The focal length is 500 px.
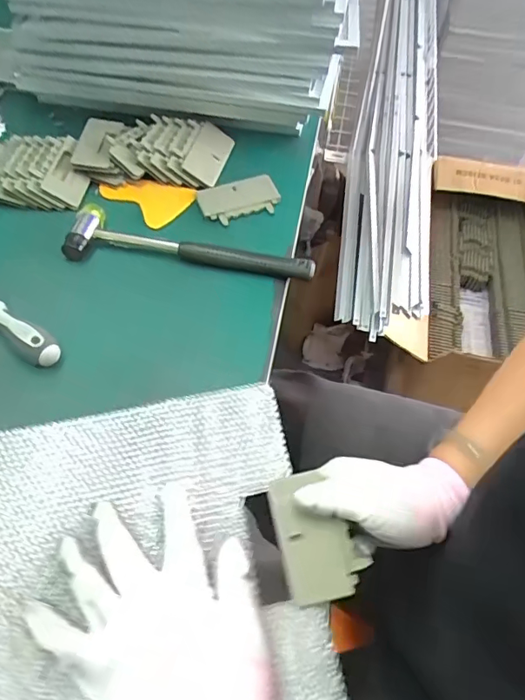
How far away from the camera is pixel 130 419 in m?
0.405

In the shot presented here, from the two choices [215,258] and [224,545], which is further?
[215,258]

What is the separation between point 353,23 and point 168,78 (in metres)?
0.247

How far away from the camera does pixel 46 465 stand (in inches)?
15.05

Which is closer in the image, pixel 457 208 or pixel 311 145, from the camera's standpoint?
pixel 311 145

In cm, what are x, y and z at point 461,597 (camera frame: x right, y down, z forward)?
(11.6, 14.4, 29.3)

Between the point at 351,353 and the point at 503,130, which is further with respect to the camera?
the point at 503,130

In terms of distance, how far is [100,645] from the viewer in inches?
11.97

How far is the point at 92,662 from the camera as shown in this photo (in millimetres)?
298

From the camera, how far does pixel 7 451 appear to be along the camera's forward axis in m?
0.386

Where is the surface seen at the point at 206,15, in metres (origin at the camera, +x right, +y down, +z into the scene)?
(-0.053, -0.315, 0.472)

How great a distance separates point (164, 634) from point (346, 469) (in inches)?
6.58

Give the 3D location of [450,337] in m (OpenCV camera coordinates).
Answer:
(0.386, -0.026, 1.032)

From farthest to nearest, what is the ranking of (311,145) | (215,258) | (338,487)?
1. (311,145)
2. (215,258)
3. (338,487)

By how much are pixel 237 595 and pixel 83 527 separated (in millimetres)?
123

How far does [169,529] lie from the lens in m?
0.350

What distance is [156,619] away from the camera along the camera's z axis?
315 mm

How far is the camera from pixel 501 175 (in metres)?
1.159

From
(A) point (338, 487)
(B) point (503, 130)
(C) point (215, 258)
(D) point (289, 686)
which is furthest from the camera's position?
(B) point (503, 130)

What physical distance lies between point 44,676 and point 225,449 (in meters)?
0.183

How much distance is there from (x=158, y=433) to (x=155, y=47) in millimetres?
386

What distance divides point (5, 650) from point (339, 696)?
0.698 ft

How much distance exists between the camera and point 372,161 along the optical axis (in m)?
0.904
